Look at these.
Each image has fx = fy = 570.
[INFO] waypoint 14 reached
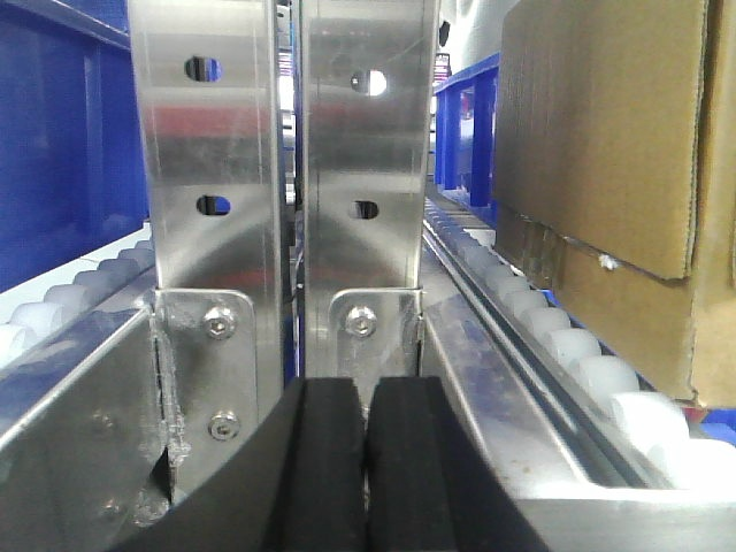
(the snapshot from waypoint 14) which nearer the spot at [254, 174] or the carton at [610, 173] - the spot at [254, 174]
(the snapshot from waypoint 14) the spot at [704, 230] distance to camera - 0.21m
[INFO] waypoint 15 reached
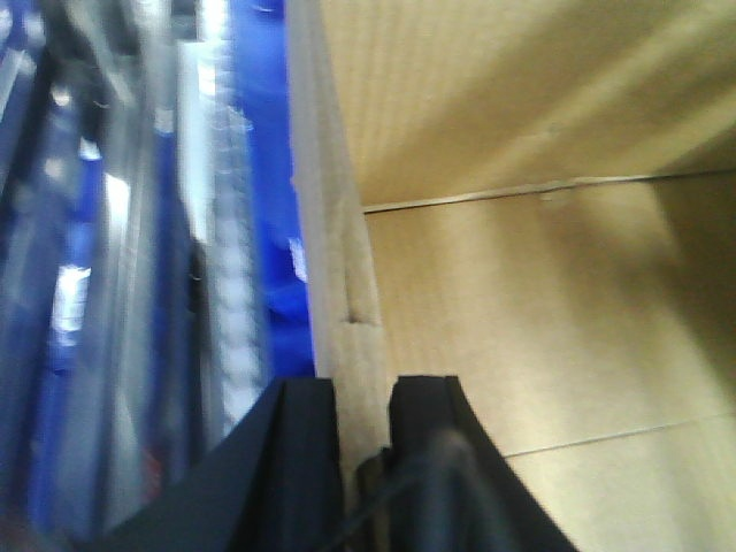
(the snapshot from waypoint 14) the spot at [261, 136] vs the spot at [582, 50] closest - the spot at [261, 136]
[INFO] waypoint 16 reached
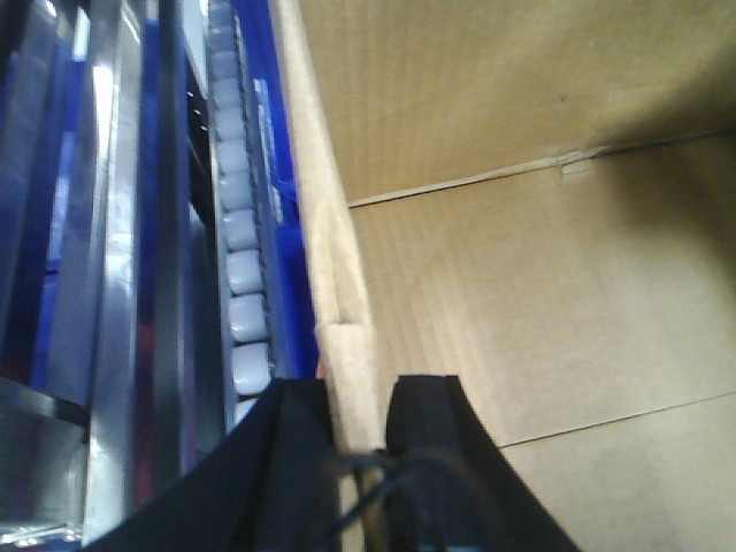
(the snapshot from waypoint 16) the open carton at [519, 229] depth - 0.33m
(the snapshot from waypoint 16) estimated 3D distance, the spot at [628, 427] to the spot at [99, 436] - 0.29m
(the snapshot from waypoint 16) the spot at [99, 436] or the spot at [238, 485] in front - the spot at [238, 485]
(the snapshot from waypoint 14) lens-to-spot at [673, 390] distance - 0.23m
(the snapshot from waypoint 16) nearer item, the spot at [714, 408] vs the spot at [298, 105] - the spot at [298, 105]
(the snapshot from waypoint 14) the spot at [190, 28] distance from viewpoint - 0.19m
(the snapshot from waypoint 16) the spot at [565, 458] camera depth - 0.28m
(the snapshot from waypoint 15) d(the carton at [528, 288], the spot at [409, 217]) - 0.08m
